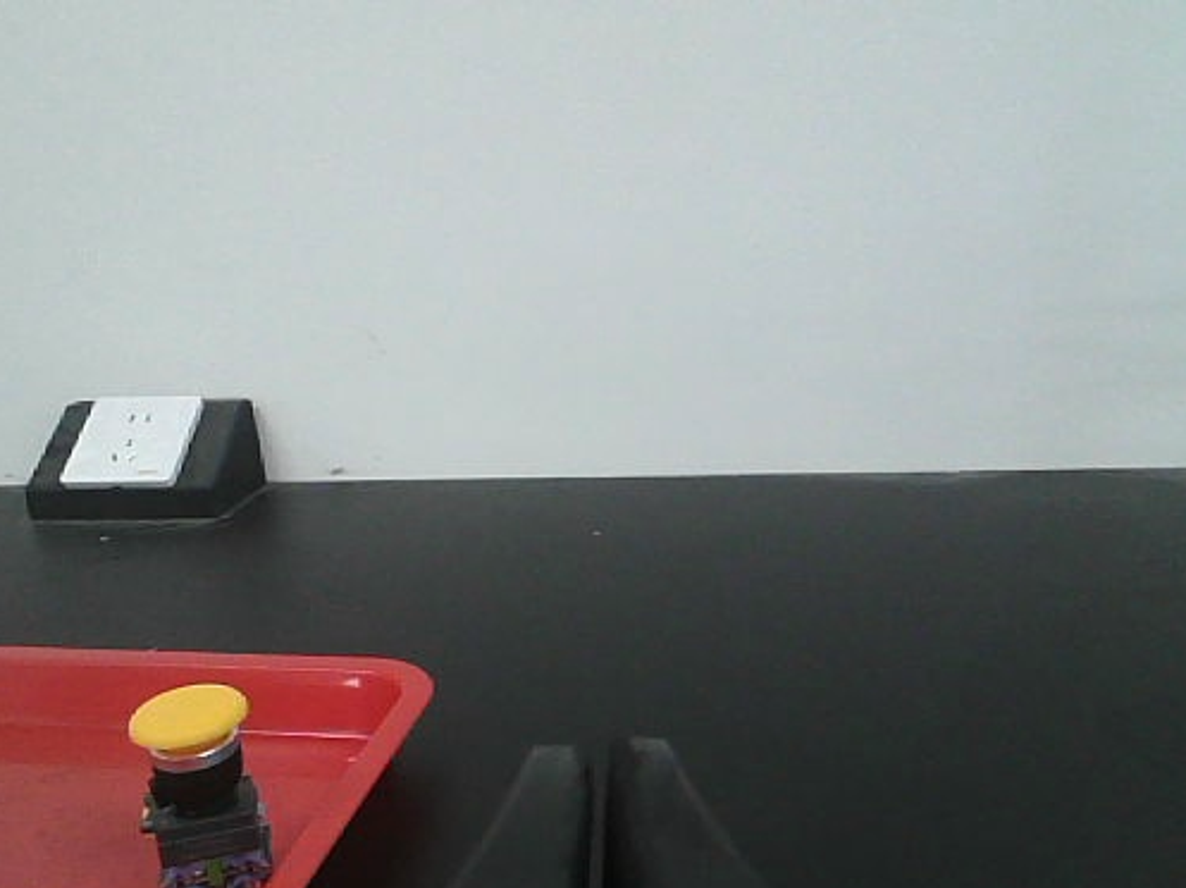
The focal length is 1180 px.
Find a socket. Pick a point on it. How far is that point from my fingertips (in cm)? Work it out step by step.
Where the fingertips would meet: pixel (595, 829), depth ≈ 12.0 cm
Socket: pixel (139, 457), depth ≈ 87.3 cm
Forward = object depth - fingertip depth = 87.3 - 12.0 = 75.3 cm
Right of the fingertips ≈ -33.3 cm
Down from the fingertips ≈ -8.7 cm
Straight-line distance = sqrt(forward^2 + right^2 + down^2) = sqrt(75.3^2 + (-33.3)^2 + (-8.7)^2) = 82.8 cm
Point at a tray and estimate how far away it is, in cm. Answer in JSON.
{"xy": [323, 815], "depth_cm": 42.2}
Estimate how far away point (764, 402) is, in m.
0.866
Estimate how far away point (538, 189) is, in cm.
83.2
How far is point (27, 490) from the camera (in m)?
0.871
